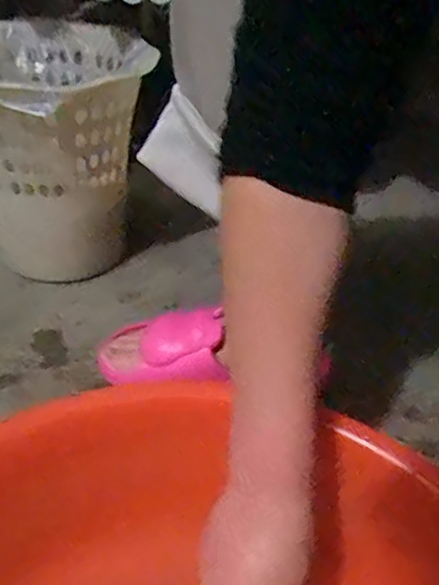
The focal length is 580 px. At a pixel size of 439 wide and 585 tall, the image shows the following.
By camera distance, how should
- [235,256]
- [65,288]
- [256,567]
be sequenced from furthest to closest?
[65,288] → [235,256] → [256,567]

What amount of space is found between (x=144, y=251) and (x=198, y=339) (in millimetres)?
261

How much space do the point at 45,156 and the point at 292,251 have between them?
15.60 inches

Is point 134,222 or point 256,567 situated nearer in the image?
point 256,567

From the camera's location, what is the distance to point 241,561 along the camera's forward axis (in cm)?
36.6

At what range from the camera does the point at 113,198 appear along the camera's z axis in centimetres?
77.5

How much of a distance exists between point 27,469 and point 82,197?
1.332ft

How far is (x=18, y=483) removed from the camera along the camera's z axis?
1.394ft

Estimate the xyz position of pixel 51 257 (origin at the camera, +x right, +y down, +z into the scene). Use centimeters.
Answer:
(-22.6, -4.6, 79.0)

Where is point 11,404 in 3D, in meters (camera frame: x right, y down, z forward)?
(-0.231, 0.125, 0.638)

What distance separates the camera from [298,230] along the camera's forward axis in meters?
0.381

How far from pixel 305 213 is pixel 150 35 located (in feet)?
1.591

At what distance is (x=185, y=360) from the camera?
24.42 inches

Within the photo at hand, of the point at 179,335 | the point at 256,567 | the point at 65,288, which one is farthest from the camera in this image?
the point at 65,288

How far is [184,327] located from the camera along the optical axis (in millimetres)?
648

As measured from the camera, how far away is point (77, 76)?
2.724 ft

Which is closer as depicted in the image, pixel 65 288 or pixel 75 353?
pixel 75 353

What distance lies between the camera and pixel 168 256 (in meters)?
0.838

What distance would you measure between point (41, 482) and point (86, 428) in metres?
0.052

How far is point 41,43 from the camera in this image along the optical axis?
80.2 cm

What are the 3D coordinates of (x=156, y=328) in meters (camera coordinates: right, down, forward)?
(-0.073, 0.042, 0.667)

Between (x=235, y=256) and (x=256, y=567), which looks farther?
(x=235, y=256)

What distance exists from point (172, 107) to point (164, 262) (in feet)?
1.125
